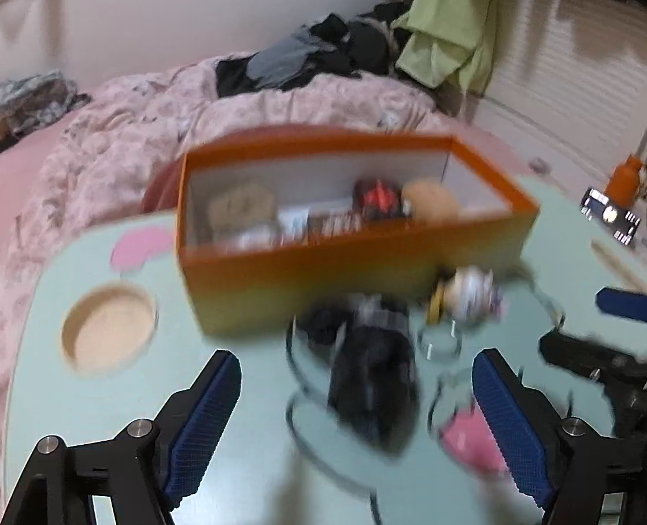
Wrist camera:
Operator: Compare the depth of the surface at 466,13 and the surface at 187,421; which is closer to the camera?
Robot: surface at 187,421
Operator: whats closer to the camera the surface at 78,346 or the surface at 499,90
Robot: surface at 78,346
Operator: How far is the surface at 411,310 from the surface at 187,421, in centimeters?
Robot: 18.0
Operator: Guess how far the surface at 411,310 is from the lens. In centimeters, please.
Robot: 23.1
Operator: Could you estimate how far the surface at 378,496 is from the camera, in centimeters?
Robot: 14.1
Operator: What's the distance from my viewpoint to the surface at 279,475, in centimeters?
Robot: 14.9
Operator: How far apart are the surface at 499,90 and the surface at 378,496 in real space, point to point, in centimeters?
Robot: 116.6
